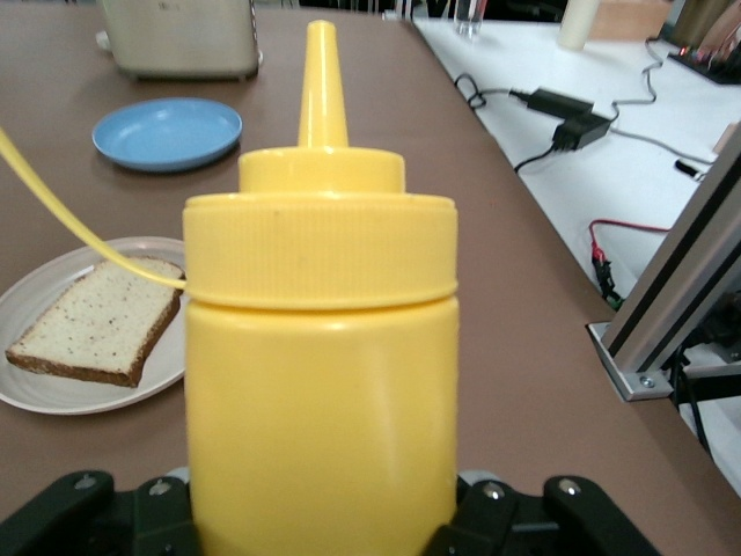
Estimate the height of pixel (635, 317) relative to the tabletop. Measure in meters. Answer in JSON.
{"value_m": 0.061}
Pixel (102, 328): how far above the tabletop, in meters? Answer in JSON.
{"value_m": 0.017}
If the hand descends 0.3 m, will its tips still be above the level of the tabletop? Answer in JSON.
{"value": false}
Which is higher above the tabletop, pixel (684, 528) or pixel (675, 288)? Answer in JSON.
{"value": "pixel (675, 288)"}
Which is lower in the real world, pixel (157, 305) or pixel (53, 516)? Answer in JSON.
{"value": "pixel (157, 305)"}
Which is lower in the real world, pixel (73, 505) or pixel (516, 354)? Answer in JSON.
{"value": "pixel (516, 354)"}
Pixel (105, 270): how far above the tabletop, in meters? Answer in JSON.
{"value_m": 0.019}
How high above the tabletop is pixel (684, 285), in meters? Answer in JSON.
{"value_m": 0.114}
